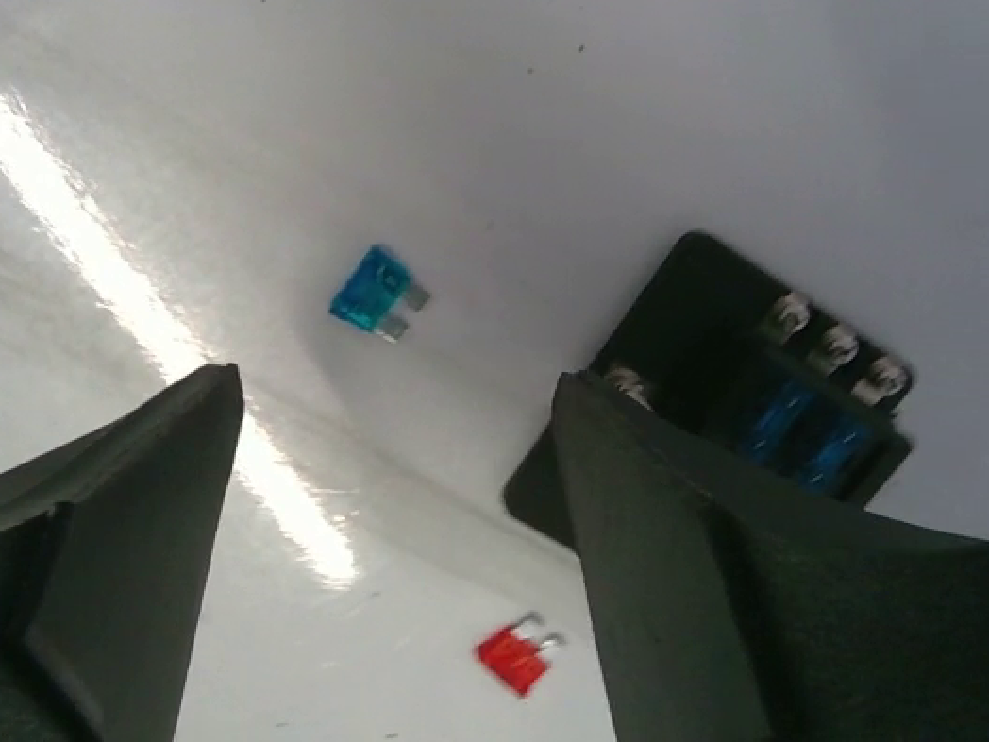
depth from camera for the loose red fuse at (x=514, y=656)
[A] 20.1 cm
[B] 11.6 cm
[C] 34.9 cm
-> [A]
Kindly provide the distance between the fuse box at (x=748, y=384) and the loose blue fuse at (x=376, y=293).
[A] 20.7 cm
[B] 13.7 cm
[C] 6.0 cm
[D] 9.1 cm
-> [D]
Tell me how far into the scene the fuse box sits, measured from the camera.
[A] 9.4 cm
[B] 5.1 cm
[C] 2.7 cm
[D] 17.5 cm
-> [D]
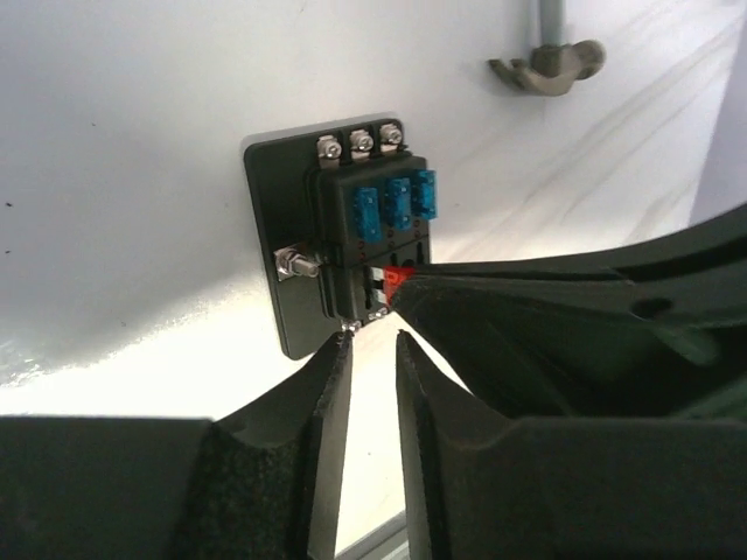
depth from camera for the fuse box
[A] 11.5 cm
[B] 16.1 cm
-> [B]
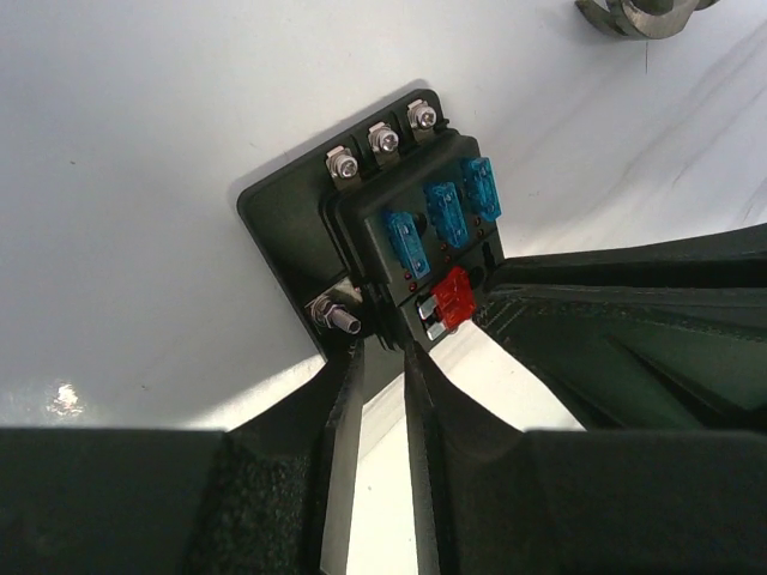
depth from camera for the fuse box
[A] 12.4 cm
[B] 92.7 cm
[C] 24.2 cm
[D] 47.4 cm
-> [A]
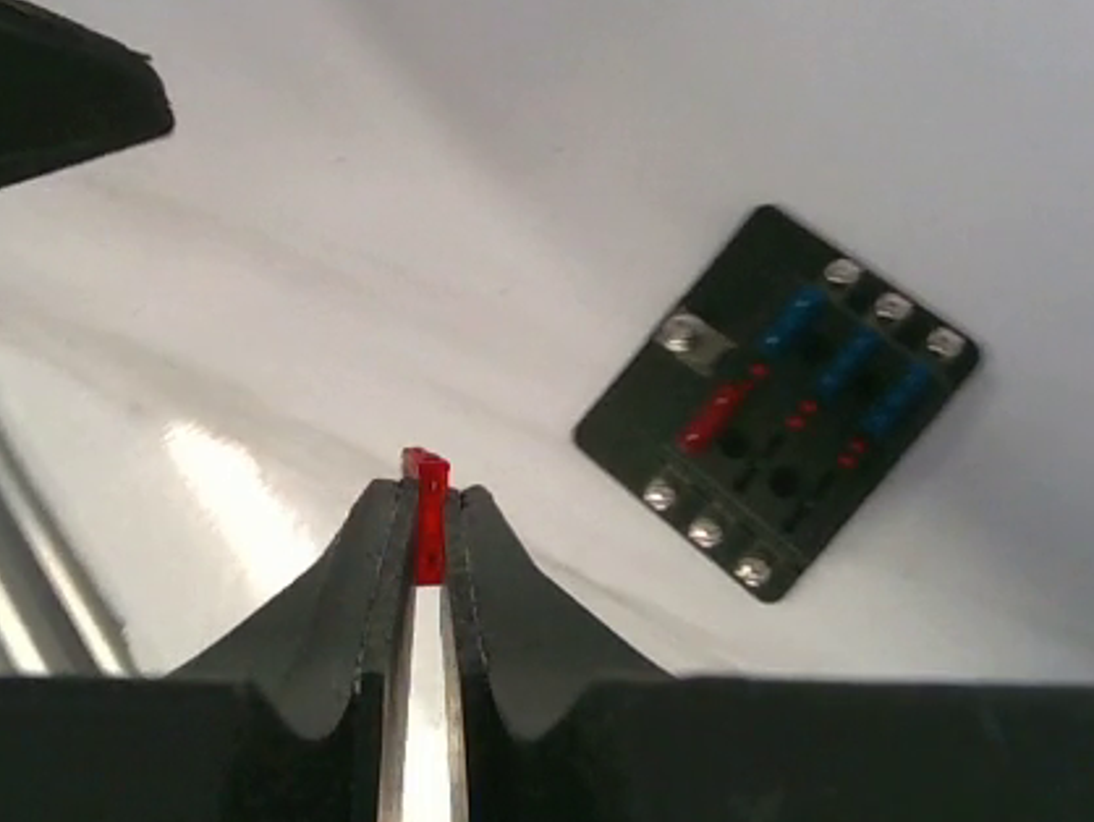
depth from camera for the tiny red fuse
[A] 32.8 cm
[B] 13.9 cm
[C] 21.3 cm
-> [B]
